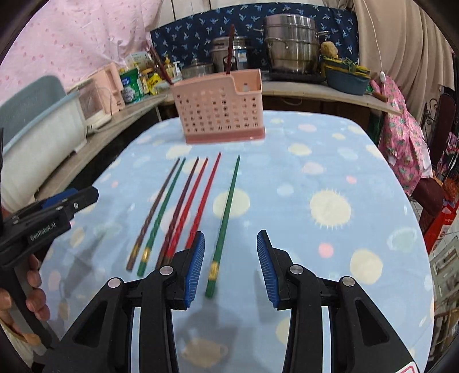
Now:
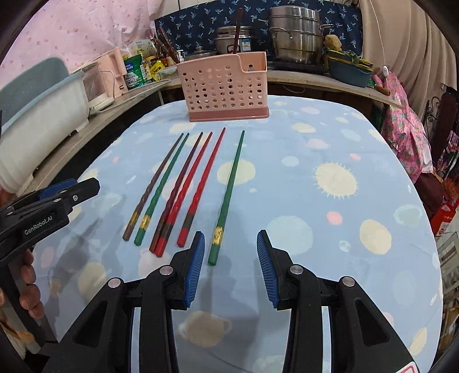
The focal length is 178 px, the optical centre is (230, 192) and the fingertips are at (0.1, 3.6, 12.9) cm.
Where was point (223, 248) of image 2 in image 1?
[219, 282]
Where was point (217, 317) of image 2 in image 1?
[215, 343]
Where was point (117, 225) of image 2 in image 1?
[120, 255]
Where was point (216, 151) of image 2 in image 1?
[212, 179]
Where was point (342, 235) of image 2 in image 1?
[333, 268]
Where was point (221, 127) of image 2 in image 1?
[217, 152]
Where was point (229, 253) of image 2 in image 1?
[226, 284]
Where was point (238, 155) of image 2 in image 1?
[233, 184]
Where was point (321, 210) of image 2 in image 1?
[313, 243]
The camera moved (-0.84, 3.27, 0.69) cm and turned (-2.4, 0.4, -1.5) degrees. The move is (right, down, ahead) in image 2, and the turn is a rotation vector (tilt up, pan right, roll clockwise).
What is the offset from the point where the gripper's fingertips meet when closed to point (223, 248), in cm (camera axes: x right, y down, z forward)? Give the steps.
In image 1: (219, 282)
Lens distortion: too large to triangulate
Depth ~ 16.7 cm
Right of the camera ~ -0.7 cm
Down from the camera ~ 5.4 cm
From the fingertips = (right, down, depth) - fingertips = (-0.7, 5.4, 16.7) - (0.1, 3.6, 12.9) = (-0.8, 1.8, 3.8) cm
Is that point where the fingertips would close? no
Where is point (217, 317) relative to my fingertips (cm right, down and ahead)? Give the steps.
In image 1: (215, 343)
Lens distortion: too large to triangulate
Depth ~ 12.2 cm
Right of the camera ~ -1.1 cm
Down from the camera ~ 10.4 cm
From the fingertips = (right, down, depth) - fingertips = (-1.1, 10.4, 12.2) - (0.1, 3.6, 12.9) = (-1.2, 6.8, -0.7) cm
Is that point where the fingertips would close? no
